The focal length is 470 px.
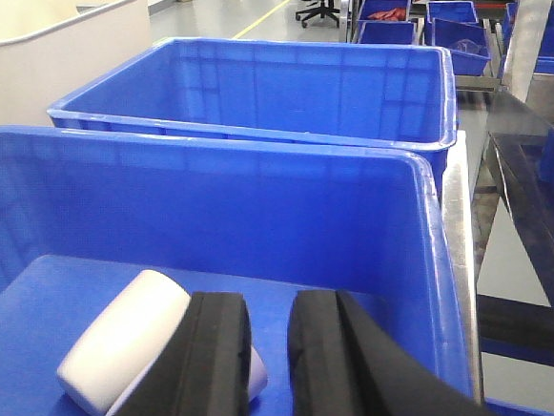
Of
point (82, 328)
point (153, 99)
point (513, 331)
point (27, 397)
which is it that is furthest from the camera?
point (513, 331)

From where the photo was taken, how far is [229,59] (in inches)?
28.46

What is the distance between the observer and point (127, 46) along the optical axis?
69.7cm

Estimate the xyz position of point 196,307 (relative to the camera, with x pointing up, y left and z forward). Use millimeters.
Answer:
(-22, 18, 105)

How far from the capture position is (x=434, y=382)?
79 millimetres

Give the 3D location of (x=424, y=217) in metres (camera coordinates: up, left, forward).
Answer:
(-0.006, -0.099, 0.318)

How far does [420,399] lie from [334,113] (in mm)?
676

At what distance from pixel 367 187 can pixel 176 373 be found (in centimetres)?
33.8

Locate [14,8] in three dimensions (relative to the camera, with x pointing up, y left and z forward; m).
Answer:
(0.336, 0.440, 0.778)

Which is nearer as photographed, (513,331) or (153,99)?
(153,99)

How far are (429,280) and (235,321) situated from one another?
0.638 feet

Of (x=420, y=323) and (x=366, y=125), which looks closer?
(x=420, y=323)

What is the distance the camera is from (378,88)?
68.3 centimetres

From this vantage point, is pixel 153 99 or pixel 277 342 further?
pixel 153 99

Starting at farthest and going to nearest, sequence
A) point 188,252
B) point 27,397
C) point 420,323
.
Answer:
point 188,252, point 27,397, point 420,323

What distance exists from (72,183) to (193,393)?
43.9 centimetres

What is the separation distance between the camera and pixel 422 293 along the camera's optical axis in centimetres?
27.6

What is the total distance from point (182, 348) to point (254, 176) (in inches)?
13.22

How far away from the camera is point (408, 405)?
0.07 metres

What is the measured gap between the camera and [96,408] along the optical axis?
349mm

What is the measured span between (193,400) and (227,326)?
22 mm

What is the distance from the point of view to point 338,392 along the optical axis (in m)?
0.08

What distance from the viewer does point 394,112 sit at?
0.70 metres
